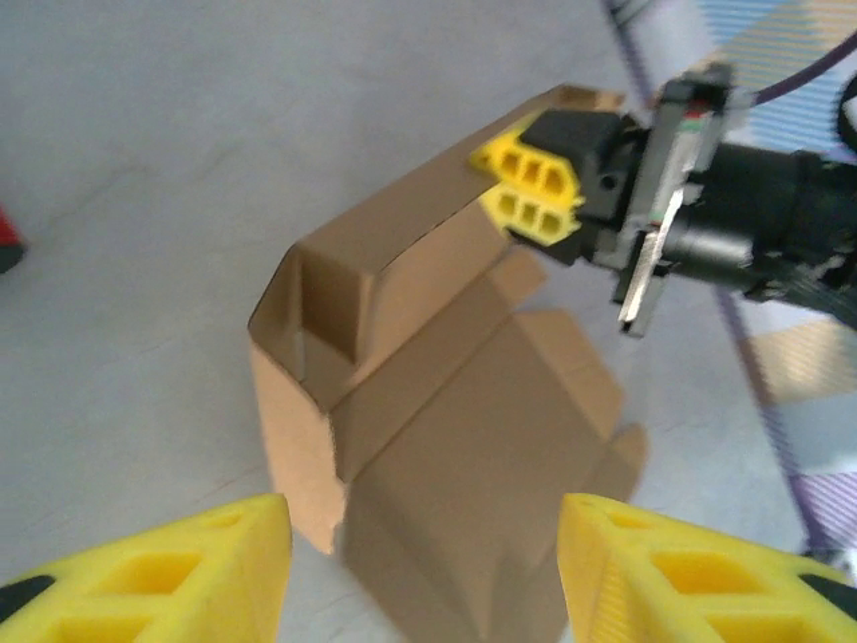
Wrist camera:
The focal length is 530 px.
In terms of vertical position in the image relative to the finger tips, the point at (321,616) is further down.
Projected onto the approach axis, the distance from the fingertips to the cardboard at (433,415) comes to 8.7 inches.
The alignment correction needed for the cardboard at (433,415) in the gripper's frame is 0.3 inches right and 5.4 inches down.
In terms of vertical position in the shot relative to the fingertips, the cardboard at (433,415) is further up.
